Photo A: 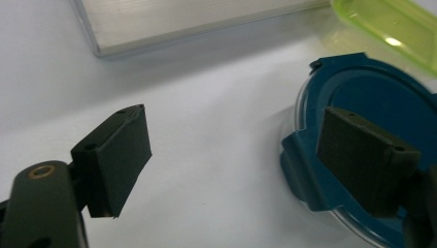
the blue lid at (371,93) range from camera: 17.3 cm
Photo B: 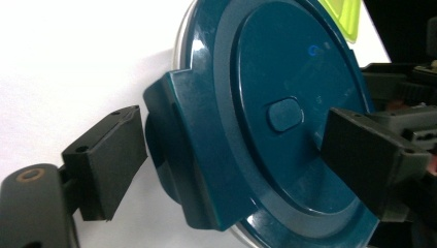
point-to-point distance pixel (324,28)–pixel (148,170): 13.2 cm
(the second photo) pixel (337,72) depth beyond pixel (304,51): 2.1 cm
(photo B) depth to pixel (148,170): 12.4 cm
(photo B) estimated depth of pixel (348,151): 8.1 cm
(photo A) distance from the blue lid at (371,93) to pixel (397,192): 12.9 cm
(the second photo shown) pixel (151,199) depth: 12.1 cm
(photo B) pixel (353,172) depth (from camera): 8.0 cm
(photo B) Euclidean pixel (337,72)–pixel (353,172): 7.4 cm
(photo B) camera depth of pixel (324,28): 13.4 cm
